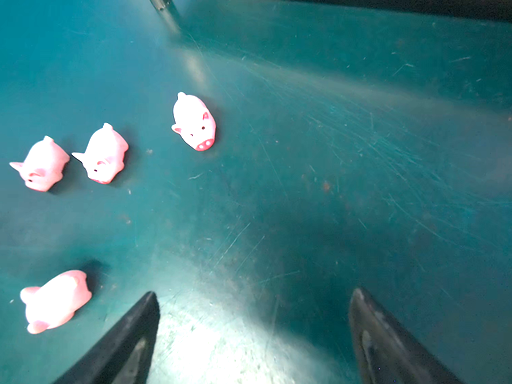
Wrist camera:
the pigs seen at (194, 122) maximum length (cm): 4.6
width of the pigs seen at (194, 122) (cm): 3.1
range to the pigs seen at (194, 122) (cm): 19.1
